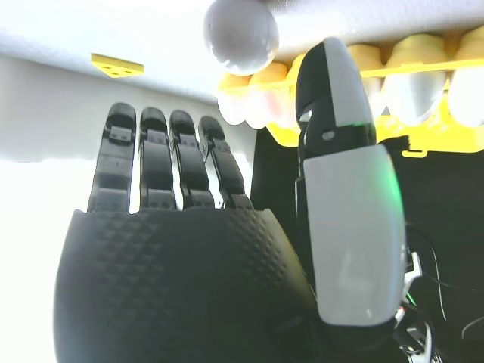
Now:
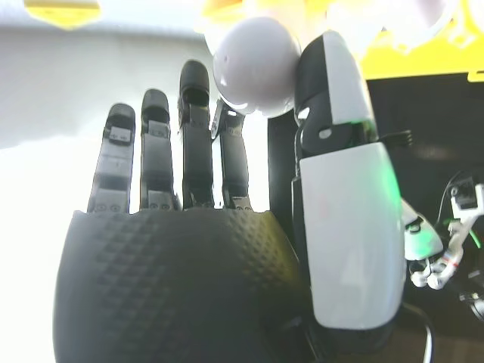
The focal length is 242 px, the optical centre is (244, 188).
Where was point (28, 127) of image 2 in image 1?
[55, 146]
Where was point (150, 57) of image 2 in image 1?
[166, 108]
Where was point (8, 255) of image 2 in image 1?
[1, 257]
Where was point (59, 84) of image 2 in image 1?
[89, 117]
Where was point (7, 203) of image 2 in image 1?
[17, 208]
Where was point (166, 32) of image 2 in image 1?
[183, 92]
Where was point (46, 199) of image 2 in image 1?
[52, 210]
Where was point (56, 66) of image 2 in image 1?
[90, 103]
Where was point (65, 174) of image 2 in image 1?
[74, 190]
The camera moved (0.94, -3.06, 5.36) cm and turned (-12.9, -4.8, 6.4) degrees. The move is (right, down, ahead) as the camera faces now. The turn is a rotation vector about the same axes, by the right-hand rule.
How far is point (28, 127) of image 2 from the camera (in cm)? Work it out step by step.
Match in image 1: (55, 146)
Lens distortion: too large to triangulate
Depth ≈ 26.4 cm
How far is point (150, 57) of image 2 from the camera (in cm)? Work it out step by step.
Match in image 1: (166, 108)
Lens distortion: small
With the camera's turn undone = (166, 108) rotated by (12.9, 4.8, -6.4) degrees = (169, 54)
Shift in x = 169 - 150 = 19 px
Pixels from centre = 169 - 244 = -75 px
Depth = (focal length · move right - pixels from centre · move ahead) / shift = (242 · 0.94 - (-75) · 5.36) / 19 = (227.48 - (-402)) / 19 = 629.48 / 19 = 33.1 cm
